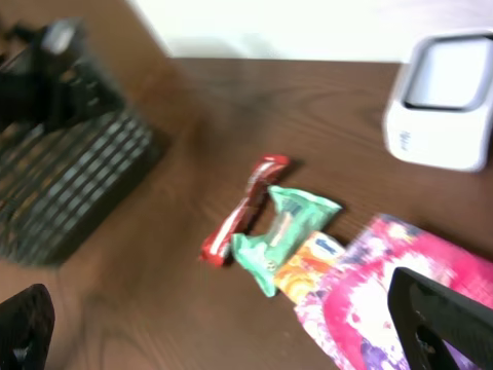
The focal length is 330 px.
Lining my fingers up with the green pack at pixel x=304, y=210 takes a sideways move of ten centimetres to the right.
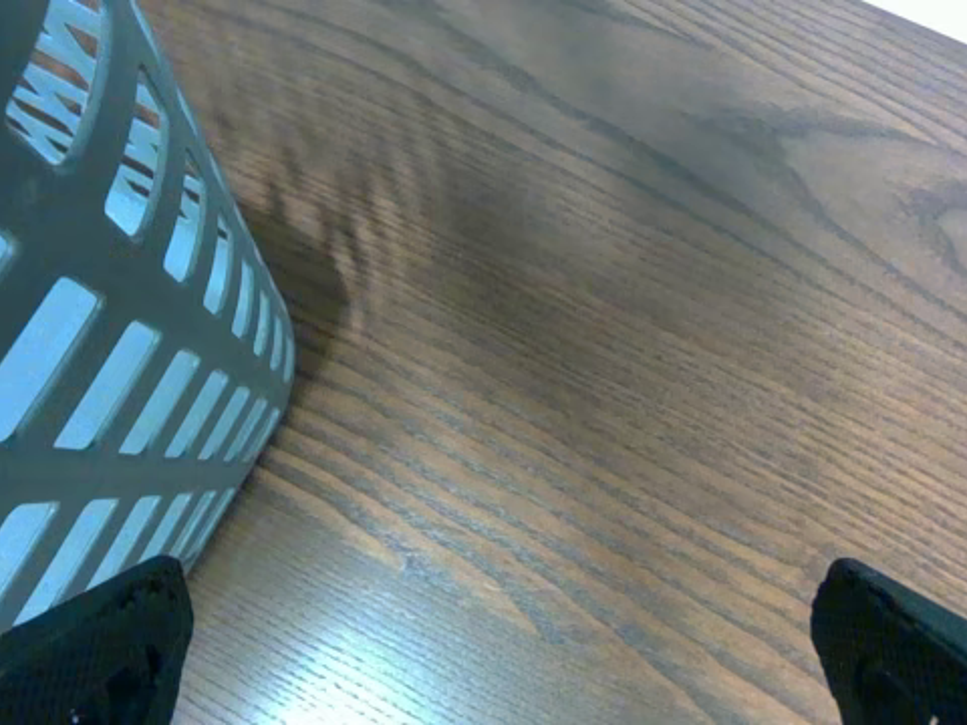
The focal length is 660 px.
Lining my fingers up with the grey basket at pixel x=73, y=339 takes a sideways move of six centimetres to the left.
